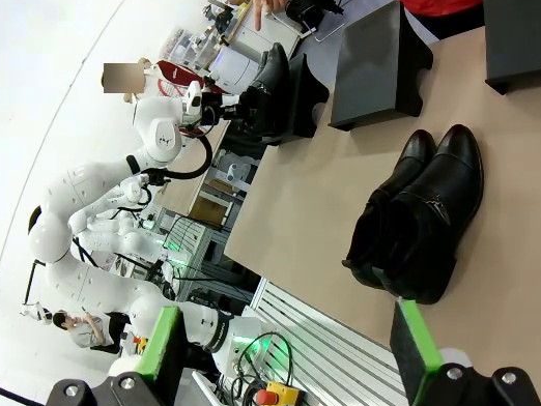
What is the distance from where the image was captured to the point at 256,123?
1022 mm

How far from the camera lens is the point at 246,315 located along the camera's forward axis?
1.197 m

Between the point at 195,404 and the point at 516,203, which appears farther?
the point at 195,404

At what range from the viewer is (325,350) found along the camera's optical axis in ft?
2.671

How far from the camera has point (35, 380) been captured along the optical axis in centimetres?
285.2

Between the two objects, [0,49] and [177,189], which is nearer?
[177,189]

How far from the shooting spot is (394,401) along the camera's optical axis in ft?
1.929

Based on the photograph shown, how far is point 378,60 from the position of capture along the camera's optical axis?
685mm

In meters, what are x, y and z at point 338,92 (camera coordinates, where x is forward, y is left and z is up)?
(0.805, -0.151, 0.246)

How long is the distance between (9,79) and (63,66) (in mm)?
739

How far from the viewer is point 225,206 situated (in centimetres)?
405.0

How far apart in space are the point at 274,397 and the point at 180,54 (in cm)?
467.5

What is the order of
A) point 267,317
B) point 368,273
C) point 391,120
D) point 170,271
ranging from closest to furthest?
point 368,273 → point 391,120 → point 267,317 → point 170,271

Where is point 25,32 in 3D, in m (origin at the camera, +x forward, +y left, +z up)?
(3.722, 3.123, 2.184)

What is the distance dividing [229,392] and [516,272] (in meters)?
0.958

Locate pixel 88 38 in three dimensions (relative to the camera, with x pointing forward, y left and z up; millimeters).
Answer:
(4106, 2324, 2105)

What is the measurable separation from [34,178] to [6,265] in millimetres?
1160

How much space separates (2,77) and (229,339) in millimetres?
4620

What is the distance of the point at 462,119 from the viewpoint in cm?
54.9

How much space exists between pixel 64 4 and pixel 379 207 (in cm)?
511.3

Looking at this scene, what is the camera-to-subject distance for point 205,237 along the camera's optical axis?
2093 millimetres

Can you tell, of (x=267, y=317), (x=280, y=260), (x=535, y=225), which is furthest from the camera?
(x=267, y=317)

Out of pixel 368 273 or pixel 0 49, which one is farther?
pixel 0 49
